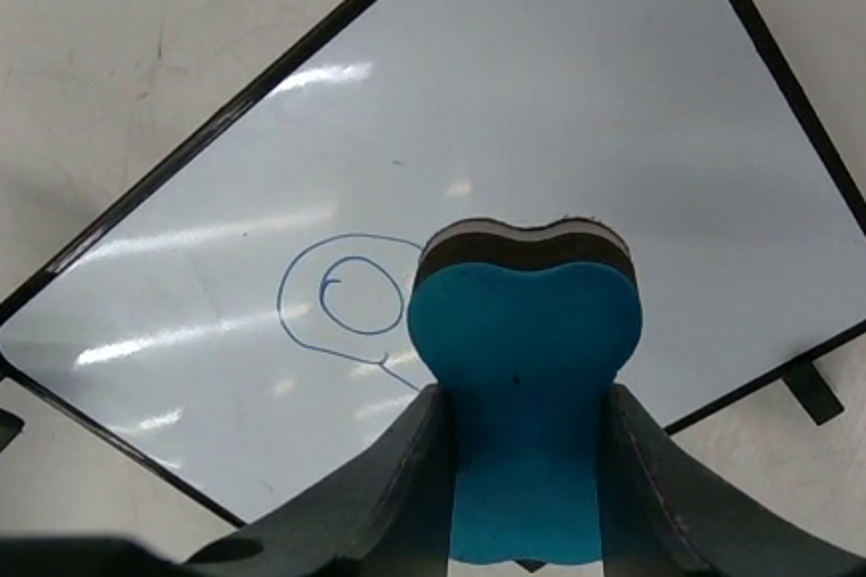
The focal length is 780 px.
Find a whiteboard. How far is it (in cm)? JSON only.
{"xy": [562, 54], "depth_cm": 24.7}
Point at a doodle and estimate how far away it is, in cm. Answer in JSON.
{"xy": [341, 293], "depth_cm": 29.3}
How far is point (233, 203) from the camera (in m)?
0.27
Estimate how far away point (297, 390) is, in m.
0.32
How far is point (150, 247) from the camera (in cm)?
27.7
